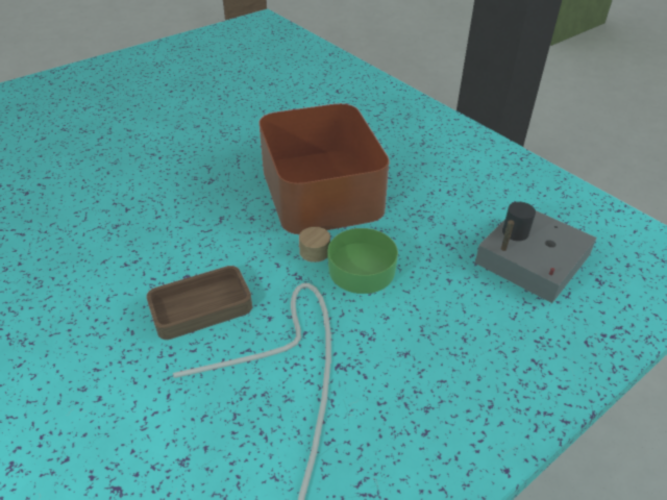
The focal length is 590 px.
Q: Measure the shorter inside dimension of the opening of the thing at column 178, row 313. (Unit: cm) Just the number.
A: 5.2
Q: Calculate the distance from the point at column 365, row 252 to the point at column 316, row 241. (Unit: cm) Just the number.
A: 5.9
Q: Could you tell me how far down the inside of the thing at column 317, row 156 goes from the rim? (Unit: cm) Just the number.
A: 7.6
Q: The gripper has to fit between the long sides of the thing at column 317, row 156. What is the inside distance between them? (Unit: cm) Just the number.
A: 13.3
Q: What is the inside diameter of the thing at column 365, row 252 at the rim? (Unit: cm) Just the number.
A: 7.6
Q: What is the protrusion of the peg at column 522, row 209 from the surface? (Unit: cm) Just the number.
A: 3.4
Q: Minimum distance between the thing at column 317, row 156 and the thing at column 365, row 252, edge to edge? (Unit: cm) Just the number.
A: 3.8
